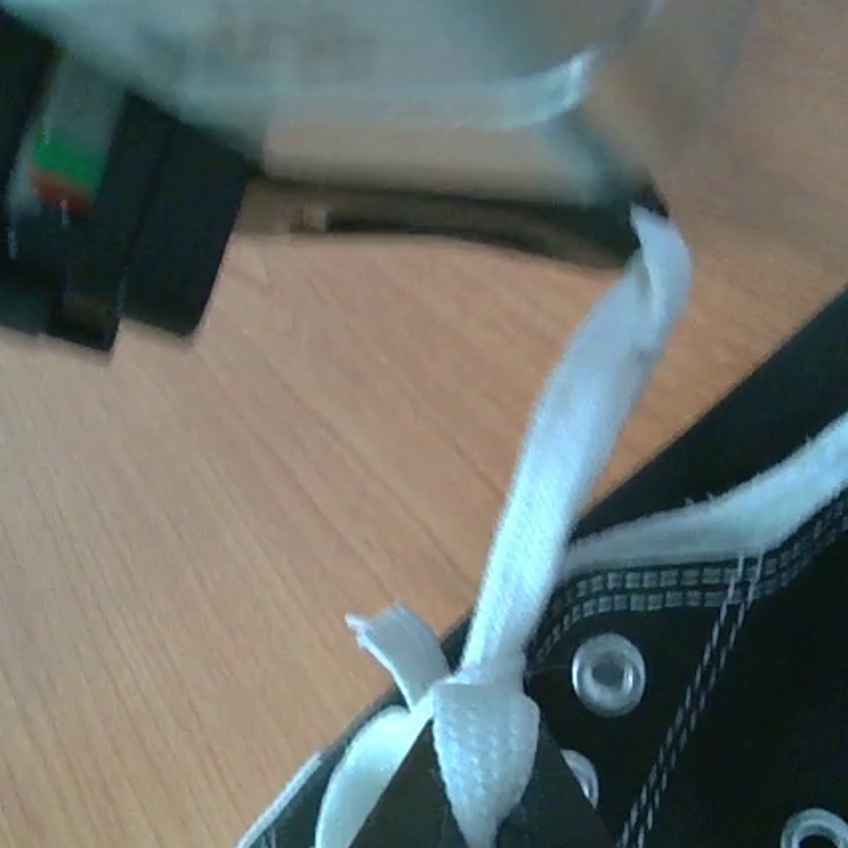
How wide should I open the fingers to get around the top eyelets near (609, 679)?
approximately 1.0 cm
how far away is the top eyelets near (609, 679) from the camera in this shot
approximately 10.9 cm
